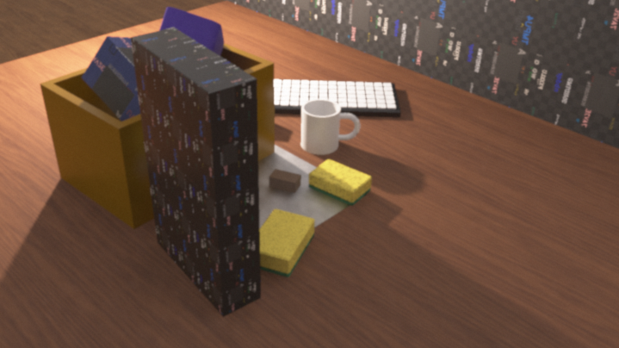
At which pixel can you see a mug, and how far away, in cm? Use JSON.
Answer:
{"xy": [324, 127], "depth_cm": 110.8}

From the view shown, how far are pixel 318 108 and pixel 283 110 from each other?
115 mm

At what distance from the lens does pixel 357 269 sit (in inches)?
35.01

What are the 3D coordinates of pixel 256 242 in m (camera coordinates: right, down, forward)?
(-0.065, 0.083, 0.781)

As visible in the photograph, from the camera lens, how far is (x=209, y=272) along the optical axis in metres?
0.794

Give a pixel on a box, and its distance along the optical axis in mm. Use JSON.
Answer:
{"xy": [201, 164], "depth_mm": 705}

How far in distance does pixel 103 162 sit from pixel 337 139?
0.415m

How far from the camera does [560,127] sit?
1242mm

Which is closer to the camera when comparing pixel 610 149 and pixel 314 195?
pixel 314 195

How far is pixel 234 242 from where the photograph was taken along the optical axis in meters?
0.757

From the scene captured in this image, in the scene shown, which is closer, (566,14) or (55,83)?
(55,83)

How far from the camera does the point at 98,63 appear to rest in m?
0.925

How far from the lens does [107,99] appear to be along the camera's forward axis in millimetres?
929

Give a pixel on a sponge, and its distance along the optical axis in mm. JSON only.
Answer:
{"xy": [340, 182], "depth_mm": 1015}

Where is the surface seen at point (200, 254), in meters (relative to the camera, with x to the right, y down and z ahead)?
(-0.136, 0.100, 0.800)

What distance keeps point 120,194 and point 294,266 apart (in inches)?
10.89

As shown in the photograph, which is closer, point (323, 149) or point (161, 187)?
point (161, 187)

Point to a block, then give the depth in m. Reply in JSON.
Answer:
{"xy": [285, 181], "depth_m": 1.030}

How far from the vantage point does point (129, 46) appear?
0.932 metres

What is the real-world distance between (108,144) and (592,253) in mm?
703

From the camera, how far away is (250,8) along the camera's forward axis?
1754mm
